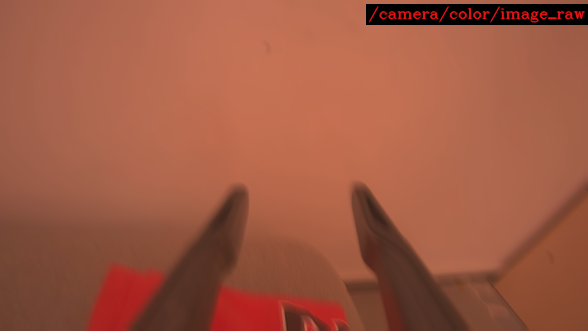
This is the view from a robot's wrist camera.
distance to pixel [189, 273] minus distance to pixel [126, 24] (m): -0.218
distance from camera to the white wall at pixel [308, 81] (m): 0.341
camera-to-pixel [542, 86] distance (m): 0.392
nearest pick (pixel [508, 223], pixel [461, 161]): pixel [461, 161]
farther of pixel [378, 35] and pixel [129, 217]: pixel [129, 217]
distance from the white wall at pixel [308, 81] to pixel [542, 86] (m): 0.381
